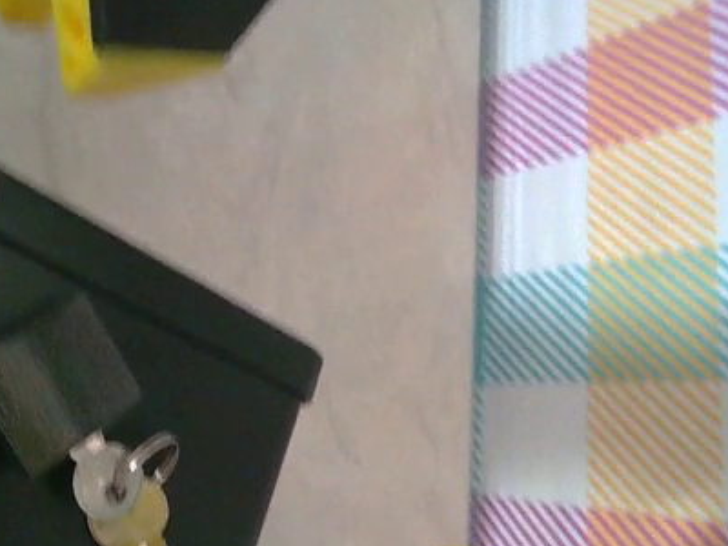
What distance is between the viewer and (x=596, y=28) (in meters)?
0.58

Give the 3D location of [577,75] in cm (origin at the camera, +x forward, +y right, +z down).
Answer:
(58.7, 16.5, -15.3)

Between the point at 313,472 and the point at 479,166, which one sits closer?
the point at 313,472

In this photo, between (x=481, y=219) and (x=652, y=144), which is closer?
(x=652, y=144)

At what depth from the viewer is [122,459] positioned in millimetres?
155

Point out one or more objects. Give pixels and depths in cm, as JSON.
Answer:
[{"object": "padlock", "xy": [42, 383], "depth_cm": 14.4}]

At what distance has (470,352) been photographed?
563 millimetres

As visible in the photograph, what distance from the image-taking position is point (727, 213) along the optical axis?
1.606 ft

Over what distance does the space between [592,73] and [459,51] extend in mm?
104

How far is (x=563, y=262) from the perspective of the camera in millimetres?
558

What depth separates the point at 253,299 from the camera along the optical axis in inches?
16.46

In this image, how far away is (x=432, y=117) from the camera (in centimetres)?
56.4

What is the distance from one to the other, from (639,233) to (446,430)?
194mm

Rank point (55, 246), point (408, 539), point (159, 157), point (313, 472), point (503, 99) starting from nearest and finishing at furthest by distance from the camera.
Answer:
point (55, 246) < point (159, 157) < point (313, 472) < point (408, 539) < point (503, 99)

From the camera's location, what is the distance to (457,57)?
1.964 feet

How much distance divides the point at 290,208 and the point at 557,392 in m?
0.24

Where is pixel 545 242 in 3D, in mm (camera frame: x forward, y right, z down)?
(573, 139, -22)

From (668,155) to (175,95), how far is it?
0.34 m
